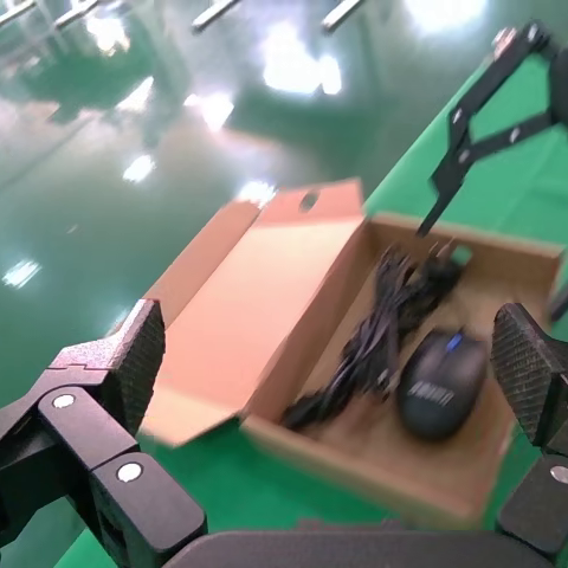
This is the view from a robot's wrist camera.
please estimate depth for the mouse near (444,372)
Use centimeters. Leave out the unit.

38.1

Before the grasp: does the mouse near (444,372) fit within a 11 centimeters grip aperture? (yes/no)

yes

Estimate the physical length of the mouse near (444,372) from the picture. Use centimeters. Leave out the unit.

8.6

